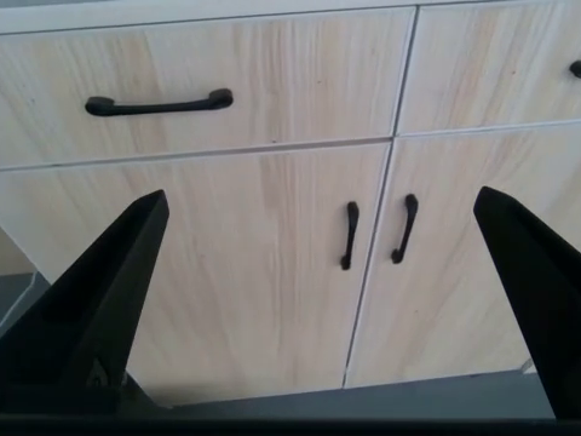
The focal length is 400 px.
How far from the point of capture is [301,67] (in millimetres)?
354

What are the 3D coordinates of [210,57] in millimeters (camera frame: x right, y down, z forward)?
(-68, -136, 336)

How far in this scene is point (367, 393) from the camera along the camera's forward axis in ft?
3.423

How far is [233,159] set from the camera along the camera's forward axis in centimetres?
43.2

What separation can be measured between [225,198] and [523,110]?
353 millimetres

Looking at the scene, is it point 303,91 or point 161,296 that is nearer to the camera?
point 303,91

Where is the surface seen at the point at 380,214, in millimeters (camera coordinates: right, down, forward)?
(124, -4, 542)

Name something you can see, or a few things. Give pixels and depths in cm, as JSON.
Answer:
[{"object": "drawer handle", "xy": [159, 105], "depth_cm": 35.5}]

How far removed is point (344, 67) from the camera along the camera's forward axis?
35.9 centimetres

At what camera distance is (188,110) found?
361 mm

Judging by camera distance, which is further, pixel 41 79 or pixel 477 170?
pixel 477 170

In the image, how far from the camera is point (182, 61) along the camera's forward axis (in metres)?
0.336

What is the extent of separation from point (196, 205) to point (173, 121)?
128 millimetres

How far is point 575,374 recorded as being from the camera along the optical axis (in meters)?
0.079

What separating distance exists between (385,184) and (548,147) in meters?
0.209

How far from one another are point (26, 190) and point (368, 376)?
3.081ft

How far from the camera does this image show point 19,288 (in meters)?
1.275
